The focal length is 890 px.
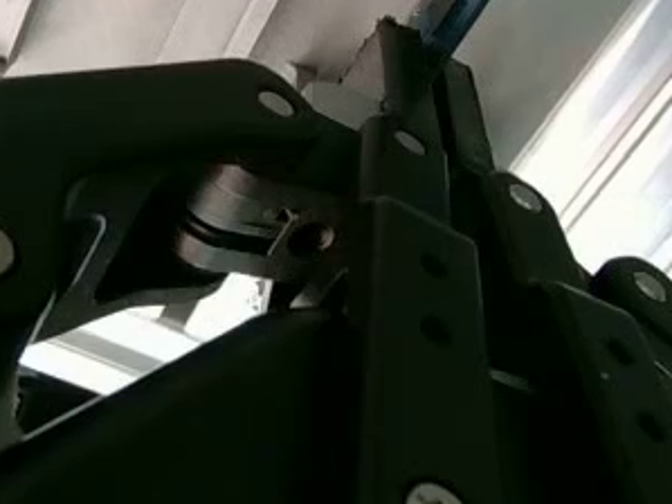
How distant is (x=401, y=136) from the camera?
0.415ft

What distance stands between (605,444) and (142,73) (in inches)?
2.66

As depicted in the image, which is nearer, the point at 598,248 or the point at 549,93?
the point at 549,93

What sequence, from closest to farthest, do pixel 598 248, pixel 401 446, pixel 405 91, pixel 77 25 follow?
pixel 401 446
pixel 405 91
pixel 77 25
pixel 598 248

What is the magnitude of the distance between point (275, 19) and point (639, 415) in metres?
0.140

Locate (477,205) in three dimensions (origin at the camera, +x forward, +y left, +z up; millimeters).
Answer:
(128, -20, 7)

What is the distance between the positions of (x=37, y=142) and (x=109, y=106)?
1.2cm

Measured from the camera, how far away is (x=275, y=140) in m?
0.111

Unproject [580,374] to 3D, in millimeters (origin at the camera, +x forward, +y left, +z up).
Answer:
(92, -25, -12)

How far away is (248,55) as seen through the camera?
0.199 metres

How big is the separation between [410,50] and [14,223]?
92mm

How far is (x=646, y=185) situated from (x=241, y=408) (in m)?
0.184

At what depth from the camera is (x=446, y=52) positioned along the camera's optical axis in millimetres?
155

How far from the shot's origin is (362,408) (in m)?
0.074

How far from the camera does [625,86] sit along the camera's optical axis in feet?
0.713

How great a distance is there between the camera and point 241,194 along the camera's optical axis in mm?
113

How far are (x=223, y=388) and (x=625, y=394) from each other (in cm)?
4.0

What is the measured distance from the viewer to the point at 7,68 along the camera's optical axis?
0.689 ft

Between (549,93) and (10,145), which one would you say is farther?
(549,93)

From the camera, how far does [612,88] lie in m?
0.218

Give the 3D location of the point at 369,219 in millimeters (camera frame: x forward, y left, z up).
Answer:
(98, -4, 4)

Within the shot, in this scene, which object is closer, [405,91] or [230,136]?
[230,136]

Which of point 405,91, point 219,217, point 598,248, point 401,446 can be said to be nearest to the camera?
point 401,446
